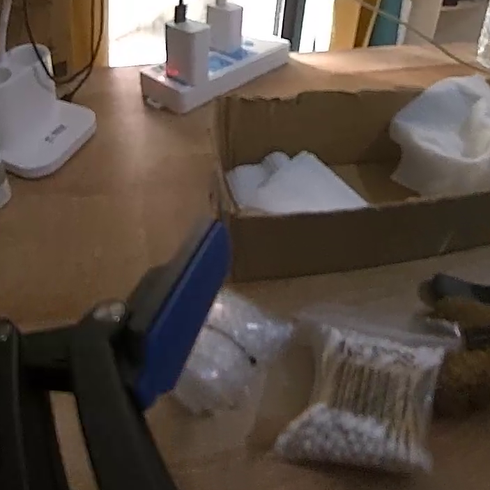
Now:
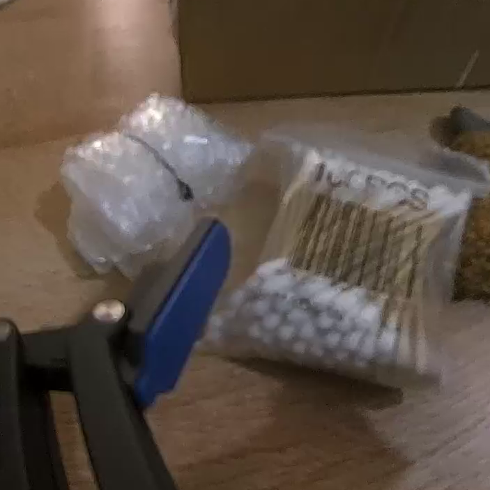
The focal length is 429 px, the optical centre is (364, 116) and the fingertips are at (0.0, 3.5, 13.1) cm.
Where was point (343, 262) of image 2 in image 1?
[361, 402]
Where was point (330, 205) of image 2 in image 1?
[350, 367]
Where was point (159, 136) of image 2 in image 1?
[230, 326]
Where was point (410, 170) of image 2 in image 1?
[402, 336]
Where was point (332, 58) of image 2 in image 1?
[343, 252]
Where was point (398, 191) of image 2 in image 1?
[393, 355]
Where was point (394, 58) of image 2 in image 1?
[388, 245]
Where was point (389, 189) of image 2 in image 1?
[388, 354]
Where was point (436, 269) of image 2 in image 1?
[420, 401]
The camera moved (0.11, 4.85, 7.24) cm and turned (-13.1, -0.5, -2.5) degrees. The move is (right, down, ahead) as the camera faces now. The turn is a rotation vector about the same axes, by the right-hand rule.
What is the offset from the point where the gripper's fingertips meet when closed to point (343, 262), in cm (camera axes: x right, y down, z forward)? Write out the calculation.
Match in image 1: (361, 402)
Lens distortion: too large to triangulate
Estimated depth ≈ 11.6 cm
Right of the camera ≈ -0.6 cm
Down from the camera ≈ 4.1 cm
Offset = (right, down, depth) − fingertips = (-0.6, 4.1, 11.6) − (0.0, 3.5, 13.1) = (-0.6, 0.6, -1.5) cm
Between the fingers? yes
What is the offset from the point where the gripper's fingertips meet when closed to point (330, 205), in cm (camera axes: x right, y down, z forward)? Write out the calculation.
Match in image 1: (350, 367)
Lens distortion: too large to triangulate
Estimated depth ≈ 12.7 cm
Right of the camera = (x − centre x) × depth ÷ focal length = (330 − 364) × 12.7 ÷ 429 = -1.0 cm
Down from the camera = (y − centre y) × depth ÷ focal length = (205 − 116) × 12.7 ÷ 429 = 2.6 cm
Offset = (right, down, depth) − fingertips = (-1.0, 2.6, 12.7) − (0.0, 3.5, 13.1) = (-1.0, -0.9, -0.4) cm
Between the fingers? yes
